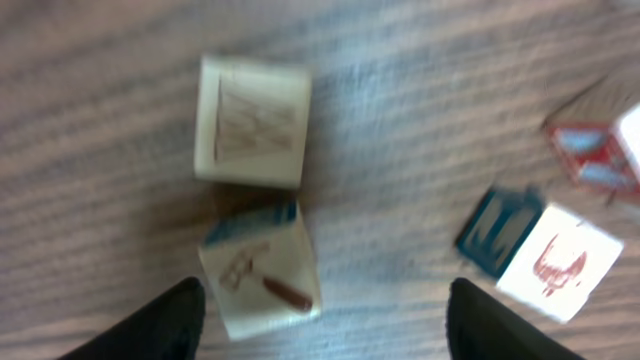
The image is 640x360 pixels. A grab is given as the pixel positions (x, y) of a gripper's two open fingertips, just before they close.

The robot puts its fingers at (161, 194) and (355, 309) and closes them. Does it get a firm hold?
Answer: Yes

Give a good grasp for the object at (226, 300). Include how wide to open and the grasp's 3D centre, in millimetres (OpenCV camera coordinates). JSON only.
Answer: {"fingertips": [[197, 274], [339, 232]], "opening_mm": 53, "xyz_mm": [-19, 26, 117]}

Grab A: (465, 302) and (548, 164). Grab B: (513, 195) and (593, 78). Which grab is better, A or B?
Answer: A

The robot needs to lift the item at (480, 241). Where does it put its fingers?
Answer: [[464, 297], [556, 175]]

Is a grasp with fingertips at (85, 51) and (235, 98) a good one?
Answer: No

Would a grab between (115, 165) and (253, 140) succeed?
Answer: No

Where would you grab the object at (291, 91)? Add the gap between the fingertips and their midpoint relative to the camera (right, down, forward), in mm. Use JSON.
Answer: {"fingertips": [[181, 114], [337, 135]], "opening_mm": 52, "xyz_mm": [-20, -19, 109]}

